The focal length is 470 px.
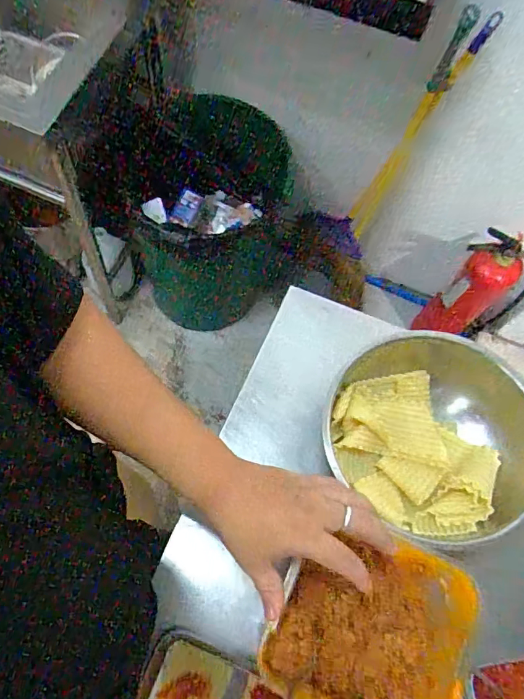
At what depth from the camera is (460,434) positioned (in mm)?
638

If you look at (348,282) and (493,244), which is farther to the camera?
(348,282)

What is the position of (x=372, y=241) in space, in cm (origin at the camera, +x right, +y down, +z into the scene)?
(29.1, -28.1, 137.4)

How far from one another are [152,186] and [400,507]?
813 millimetres

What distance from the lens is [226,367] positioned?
1.425 m

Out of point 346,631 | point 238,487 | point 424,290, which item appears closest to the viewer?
point 238,487

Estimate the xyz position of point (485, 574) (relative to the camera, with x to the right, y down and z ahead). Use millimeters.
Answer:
(318, 324, 672)

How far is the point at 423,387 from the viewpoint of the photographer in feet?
2.128

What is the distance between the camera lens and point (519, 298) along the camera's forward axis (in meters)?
1.310

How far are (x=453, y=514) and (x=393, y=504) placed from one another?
7.0cm

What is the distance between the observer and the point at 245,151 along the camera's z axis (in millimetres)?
1035

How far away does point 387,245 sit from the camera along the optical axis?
53.70 inches

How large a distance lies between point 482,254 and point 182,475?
1.068m

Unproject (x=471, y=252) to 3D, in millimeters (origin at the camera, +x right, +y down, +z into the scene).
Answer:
(494, -220, 1244)

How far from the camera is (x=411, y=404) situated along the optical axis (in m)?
0.653

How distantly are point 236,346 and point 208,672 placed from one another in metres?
0.997

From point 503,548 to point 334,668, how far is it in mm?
370

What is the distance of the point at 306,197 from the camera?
4.139 ft

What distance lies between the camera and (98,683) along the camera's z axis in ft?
1.040

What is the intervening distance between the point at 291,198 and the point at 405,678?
107.5 centimetres

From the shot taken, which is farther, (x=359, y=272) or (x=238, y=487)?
(x=359, y=272)

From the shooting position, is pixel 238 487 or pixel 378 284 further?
pixel 378 284

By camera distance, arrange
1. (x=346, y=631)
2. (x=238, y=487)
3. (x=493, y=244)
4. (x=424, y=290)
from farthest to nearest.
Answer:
1. (x=424, y=290)
2. (x=493, y=244)
3. (x=346, y=631)
4. (x=238, y=487)
